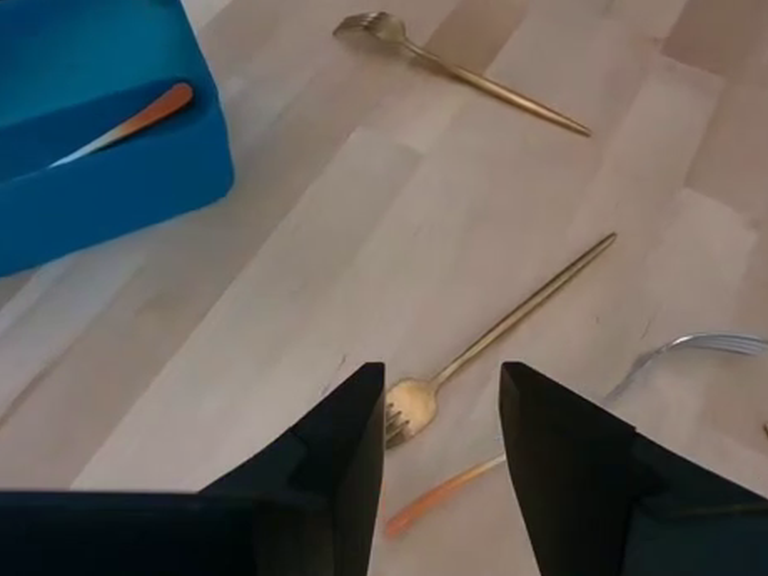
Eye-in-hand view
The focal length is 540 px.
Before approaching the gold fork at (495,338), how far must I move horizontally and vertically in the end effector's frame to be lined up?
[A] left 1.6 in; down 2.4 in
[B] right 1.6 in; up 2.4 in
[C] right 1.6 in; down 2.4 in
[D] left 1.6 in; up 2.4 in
C
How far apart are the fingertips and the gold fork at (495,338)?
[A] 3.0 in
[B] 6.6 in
B
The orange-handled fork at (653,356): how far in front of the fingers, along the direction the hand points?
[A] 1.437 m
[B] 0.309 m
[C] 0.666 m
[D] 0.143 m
D
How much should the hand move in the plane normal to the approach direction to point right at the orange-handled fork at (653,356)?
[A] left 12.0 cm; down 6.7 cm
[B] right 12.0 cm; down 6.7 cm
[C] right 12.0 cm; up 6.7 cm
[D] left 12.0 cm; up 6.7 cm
B
